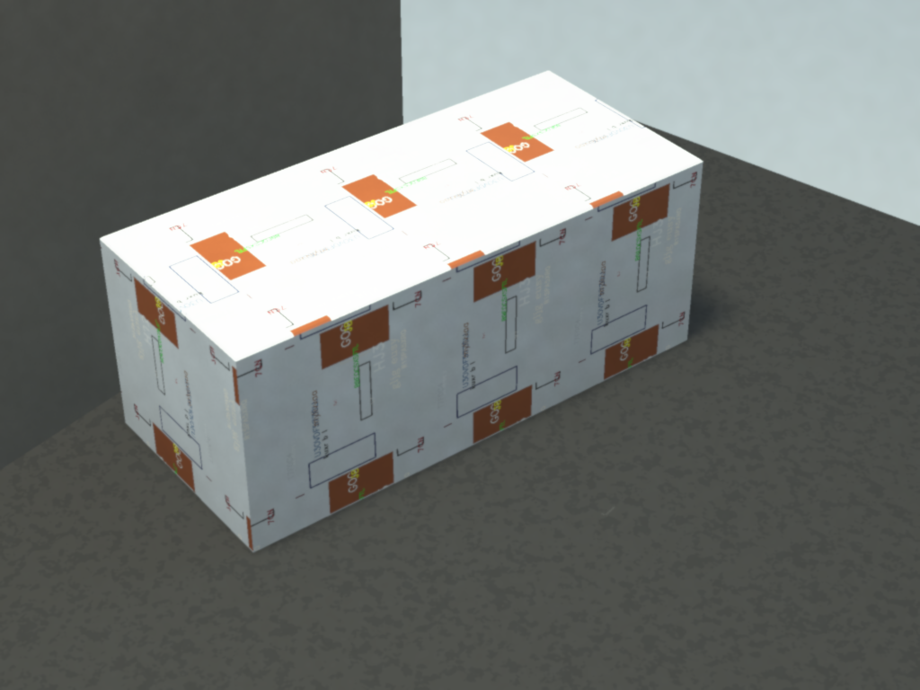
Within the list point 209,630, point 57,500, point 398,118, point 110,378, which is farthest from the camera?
point 398,118

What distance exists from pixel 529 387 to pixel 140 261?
0.173m

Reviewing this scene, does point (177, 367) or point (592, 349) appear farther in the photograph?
point (592, 349)

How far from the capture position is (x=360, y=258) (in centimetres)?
71.1

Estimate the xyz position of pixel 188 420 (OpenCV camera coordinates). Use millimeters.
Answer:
(-107, 29, 718)

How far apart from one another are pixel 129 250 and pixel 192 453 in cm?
8.4

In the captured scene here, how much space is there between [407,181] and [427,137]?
3.6 centimetres

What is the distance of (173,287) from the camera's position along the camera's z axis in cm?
69.5

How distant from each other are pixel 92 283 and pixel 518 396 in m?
0.292

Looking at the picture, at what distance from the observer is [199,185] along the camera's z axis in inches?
39.20

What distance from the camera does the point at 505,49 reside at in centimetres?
271.1

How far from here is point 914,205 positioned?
2.360m

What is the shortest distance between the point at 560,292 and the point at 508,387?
0.150ft

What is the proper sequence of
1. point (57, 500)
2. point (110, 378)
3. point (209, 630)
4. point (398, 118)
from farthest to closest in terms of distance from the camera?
1. point (398, 118)
2. point (110, 378)
3. point (57, 500)
4. point (209, 630)

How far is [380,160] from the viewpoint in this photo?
770 millimetres

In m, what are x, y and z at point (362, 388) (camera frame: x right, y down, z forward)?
(-0.038, 0.017, 0.707)

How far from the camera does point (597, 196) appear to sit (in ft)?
2.451

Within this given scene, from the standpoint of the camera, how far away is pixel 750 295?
856mm

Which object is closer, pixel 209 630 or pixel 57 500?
pixel 209 630

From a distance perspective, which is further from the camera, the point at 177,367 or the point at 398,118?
the point at 398,118

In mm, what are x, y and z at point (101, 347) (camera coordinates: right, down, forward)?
(-192, 1, 982)

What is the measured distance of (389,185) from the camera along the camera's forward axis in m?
0.754

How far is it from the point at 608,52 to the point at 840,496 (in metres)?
2.025
